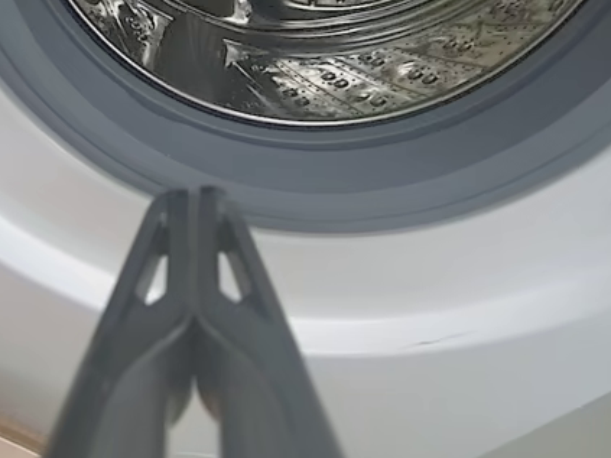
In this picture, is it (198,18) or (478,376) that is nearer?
(478,376)

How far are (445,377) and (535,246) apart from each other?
0.098 meters

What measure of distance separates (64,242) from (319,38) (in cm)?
40.9

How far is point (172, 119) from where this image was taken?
1.316ft

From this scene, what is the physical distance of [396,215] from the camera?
1.246 feet

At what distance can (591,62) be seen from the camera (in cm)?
34.6

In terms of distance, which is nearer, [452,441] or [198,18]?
[452,441]

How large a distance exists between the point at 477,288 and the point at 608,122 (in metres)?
0.121

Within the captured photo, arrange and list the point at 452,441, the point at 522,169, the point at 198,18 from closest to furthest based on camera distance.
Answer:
the point at 522,169 → the point at 452,441 → the point at 198,18

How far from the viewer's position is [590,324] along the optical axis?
40.4cm

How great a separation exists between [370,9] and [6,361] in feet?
1.584

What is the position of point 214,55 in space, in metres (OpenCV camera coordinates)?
(-0.087, -0.167, 0.669)

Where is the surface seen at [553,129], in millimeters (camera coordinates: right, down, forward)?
(114, -47, 344)

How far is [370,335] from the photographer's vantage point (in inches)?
16.96

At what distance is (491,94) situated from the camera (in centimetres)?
39.6

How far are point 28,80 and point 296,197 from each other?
149 mm

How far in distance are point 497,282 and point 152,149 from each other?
20.3 centimetres

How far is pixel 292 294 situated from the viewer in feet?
1.395

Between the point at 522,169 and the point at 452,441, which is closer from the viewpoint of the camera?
the point at 522,169

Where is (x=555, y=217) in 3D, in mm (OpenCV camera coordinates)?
(125, -7, 382)

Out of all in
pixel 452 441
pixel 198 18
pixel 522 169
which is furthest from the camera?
pixel 198 18

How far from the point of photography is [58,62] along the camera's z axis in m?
0.335

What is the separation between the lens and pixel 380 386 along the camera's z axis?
0.450 meters
